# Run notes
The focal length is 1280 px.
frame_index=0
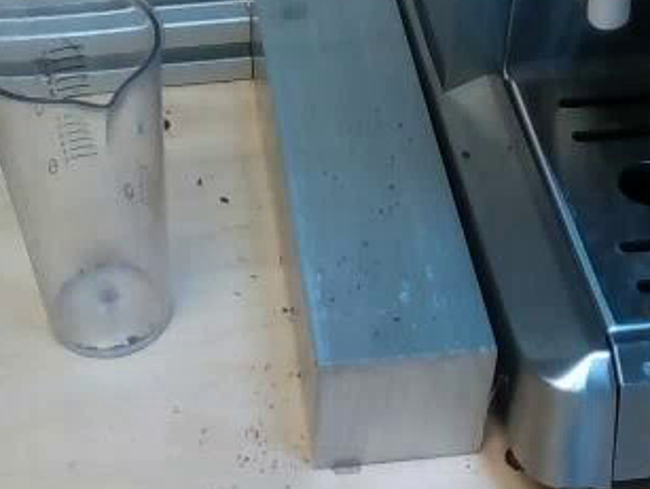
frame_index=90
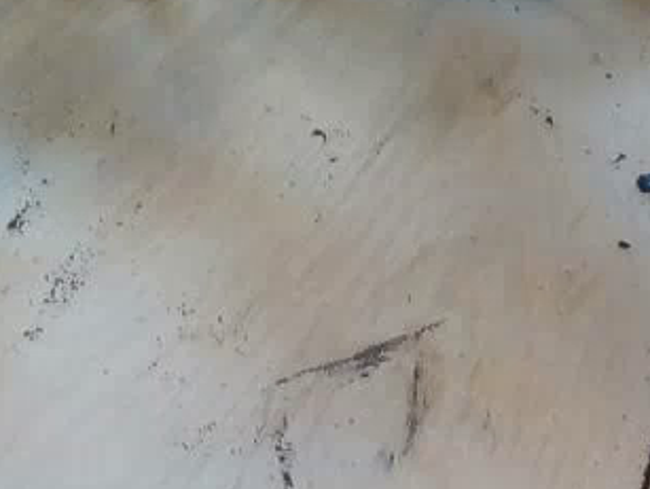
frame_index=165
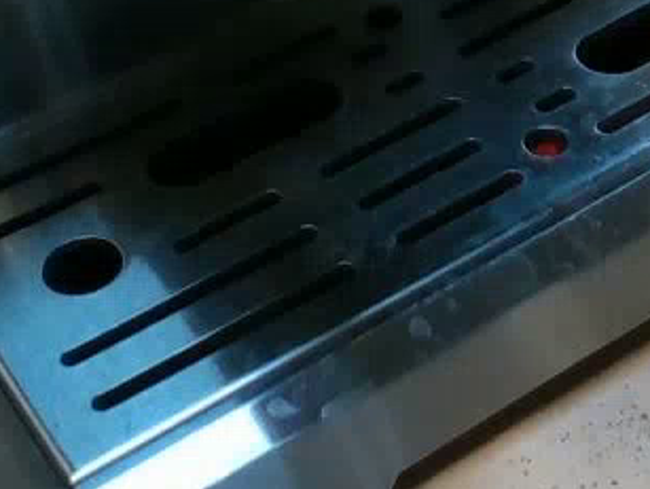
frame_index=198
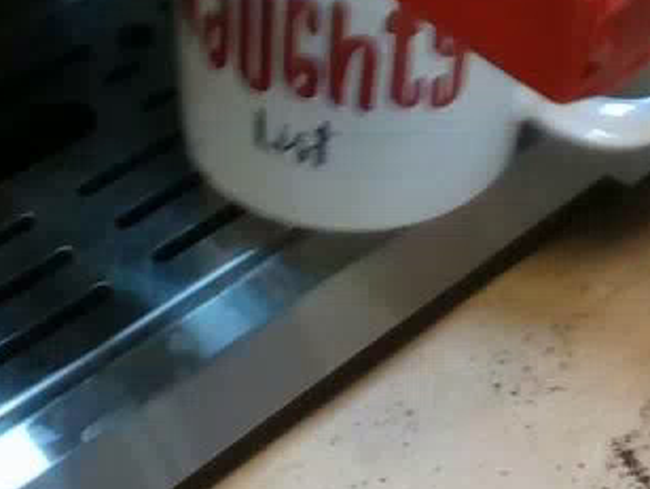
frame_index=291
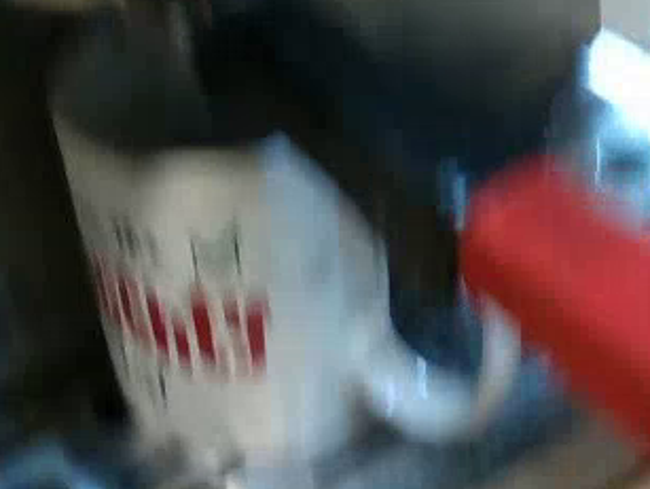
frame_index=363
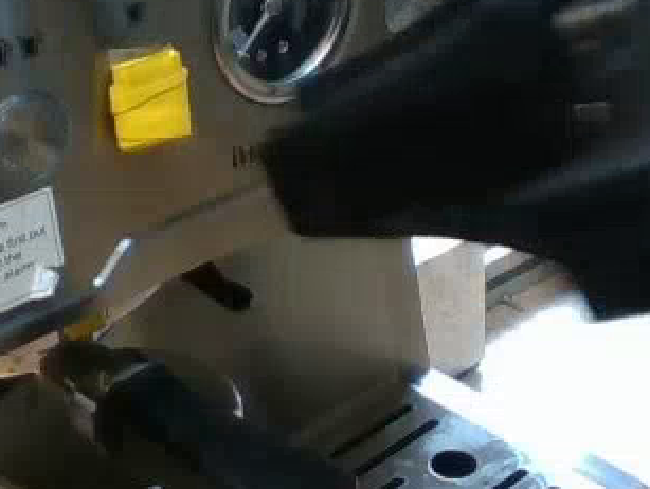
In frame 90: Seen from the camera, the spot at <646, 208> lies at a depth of 19 inches.
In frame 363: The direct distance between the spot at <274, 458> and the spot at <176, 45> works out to 4 inches.
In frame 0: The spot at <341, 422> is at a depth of 14 inches.
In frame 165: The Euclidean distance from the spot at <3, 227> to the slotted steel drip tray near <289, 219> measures 3 inches.
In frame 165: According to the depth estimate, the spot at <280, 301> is 11 inches from the camera.
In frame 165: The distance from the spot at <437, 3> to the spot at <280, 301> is 4 inches.
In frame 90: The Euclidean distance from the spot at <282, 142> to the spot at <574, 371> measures 5 inches.
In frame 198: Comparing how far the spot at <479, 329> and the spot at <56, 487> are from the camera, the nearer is the spot at <56, 487>.
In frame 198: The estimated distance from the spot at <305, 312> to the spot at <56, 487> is 3 inches.
